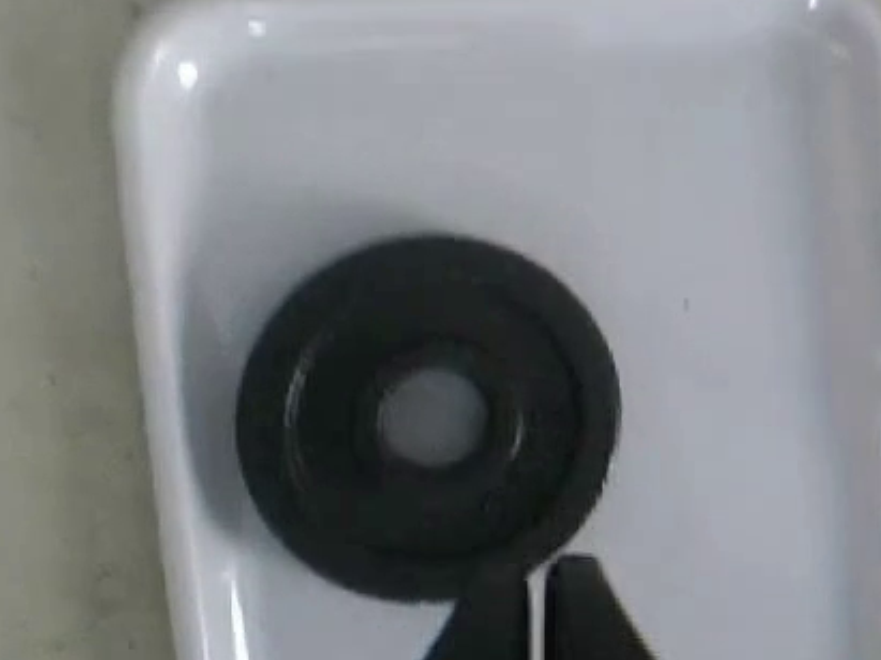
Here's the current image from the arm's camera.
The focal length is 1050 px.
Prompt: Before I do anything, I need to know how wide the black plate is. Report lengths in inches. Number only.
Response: 3.5

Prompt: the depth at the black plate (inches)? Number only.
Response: 10.1

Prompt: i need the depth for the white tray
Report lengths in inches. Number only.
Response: 11.0

